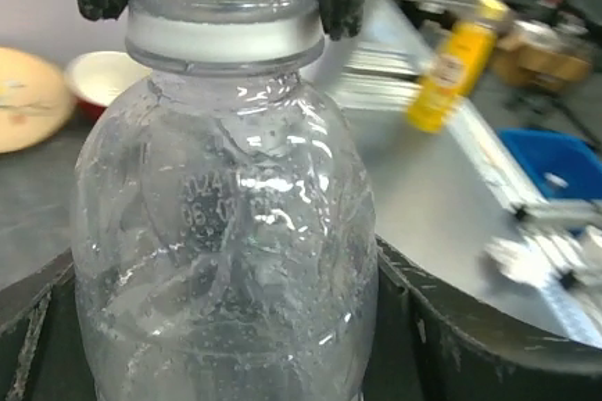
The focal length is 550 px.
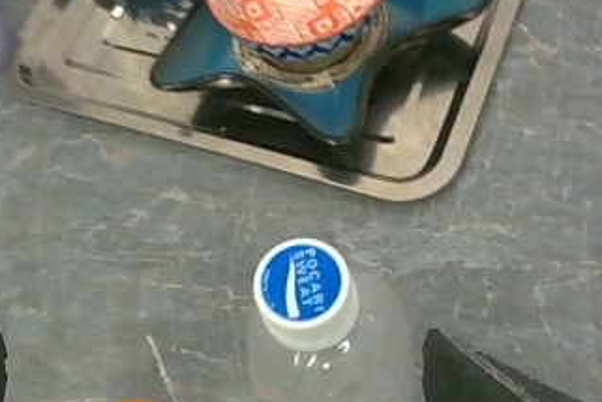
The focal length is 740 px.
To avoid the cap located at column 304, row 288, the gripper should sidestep left.
